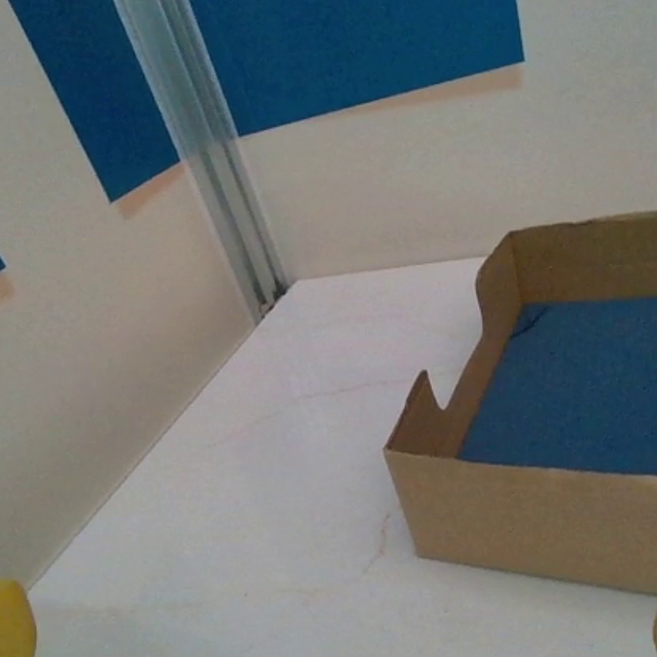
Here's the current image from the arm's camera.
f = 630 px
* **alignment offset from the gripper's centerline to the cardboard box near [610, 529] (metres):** 0.089 right, then 0.061 down
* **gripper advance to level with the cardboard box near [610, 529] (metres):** 0.093
